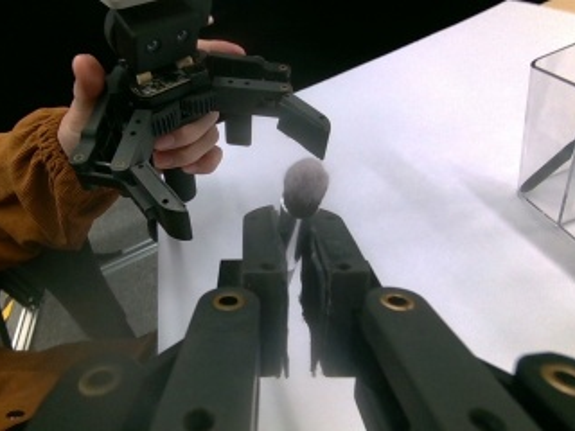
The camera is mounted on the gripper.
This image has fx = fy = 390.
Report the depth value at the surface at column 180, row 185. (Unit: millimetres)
approx. 297 mm
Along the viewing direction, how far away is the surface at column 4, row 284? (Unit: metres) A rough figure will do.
approx. 1.49 m
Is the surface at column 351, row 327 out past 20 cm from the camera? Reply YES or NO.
NO
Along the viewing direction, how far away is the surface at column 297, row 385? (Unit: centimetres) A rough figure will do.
approx. 24 cm
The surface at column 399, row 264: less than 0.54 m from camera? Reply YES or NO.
YES
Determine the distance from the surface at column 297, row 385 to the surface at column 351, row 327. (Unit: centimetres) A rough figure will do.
approx. 18 cm
